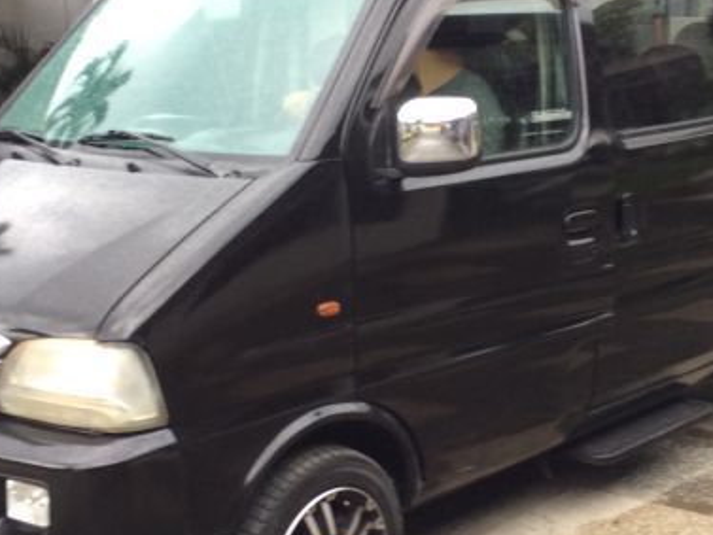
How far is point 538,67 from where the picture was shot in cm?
383

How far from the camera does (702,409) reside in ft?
15.4

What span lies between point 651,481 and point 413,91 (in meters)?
2.05

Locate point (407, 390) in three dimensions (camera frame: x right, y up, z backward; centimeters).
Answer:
(14, -34, -341)

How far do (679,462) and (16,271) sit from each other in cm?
289

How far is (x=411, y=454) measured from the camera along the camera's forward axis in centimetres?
349

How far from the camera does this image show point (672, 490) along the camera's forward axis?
178 inches

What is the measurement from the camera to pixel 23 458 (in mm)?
2814

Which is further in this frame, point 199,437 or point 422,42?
point 422,42

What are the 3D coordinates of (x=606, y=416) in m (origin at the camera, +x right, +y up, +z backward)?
(0.87, -0.52, -4.23)

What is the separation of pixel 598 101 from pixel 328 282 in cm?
131

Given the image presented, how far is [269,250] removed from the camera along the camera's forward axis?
3.02 metres

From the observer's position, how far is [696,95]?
439cm

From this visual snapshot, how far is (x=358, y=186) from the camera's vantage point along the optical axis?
3.23 m

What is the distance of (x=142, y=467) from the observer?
280 centimetres

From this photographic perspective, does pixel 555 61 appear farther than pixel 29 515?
Yes

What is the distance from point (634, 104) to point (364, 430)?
154cm

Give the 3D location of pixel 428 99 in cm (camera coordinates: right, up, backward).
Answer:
(20, 46, -329)

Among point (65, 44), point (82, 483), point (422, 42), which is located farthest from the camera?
point (65, 44)

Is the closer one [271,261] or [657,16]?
[271,261]

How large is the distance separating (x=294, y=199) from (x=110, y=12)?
54.1 inches

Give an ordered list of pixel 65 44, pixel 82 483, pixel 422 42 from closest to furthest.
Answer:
pixel 82 483 < pixel 422 42 < pixel 65 44

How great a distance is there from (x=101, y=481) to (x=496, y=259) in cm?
139
